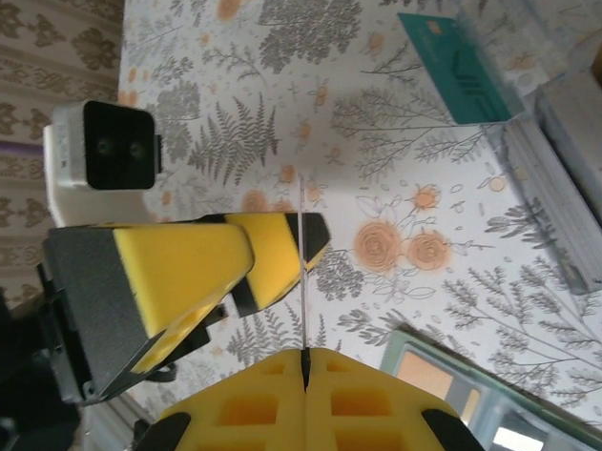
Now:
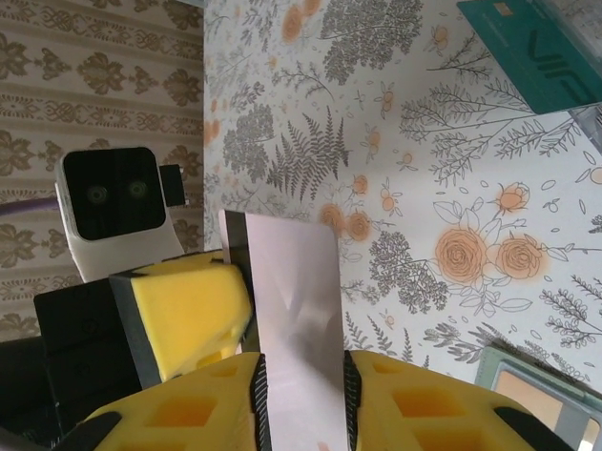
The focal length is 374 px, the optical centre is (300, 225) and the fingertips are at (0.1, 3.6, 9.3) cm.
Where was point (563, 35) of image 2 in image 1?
[478, 60]
